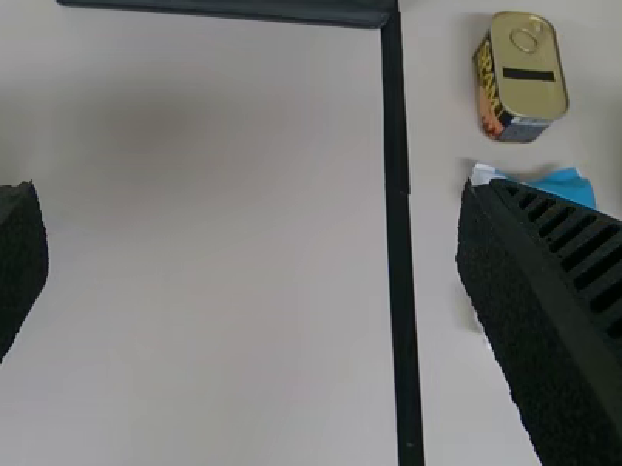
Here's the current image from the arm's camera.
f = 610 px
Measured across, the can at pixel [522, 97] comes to 6.4 cm.
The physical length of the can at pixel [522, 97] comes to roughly 10.5 cm.
